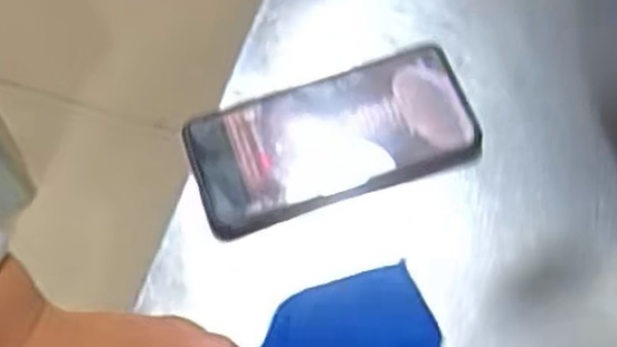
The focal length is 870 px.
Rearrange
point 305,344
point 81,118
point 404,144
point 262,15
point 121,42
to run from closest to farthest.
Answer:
point 305,344
point 404,144
point 262,15
point 81,118
point 121,42

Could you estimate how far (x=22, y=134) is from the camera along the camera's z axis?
56.43 inches

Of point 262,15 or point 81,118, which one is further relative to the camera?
point 81,118

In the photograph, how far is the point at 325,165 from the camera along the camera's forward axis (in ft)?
1.614

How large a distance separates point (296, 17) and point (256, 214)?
0.458 feet

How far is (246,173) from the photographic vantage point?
0.486 meters

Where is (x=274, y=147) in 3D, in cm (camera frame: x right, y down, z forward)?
(-1.9, -1.5, 49.6)

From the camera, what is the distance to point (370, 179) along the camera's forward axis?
49.1cm

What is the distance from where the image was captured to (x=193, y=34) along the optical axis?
67.92 inches

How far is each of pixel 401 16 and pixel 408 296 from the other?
0.608ft

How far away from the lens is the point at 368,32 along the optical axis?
0.536 meters

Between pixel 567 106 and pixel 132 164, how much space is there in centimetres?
101.1

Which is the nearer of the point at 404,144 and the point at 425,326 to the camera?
the point at 425,326

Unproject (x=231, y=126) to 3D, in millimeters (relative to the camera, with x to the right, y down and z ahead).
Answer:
(-44, -27, 505)

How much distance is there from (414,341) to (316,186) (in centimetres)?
10.5

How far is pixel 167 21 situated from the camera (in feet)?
5.663

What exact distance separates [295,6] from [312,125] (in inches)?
3.73

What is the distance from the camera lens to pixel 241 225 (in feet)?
1.581

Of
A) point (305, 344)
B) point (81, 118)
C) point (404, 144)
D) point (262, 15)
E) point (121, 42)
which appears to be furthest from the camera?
point (121, 42)

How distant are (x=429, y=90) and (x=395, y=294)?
12.4 centimetres

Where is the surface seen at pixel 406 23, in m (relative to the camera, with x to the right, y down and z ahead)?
(0.061, -0.093, 0.537)

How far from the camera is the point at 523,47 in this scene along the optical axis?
20.37 inches

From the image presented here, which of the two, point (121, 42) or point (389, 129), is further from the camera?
point (121, 42)
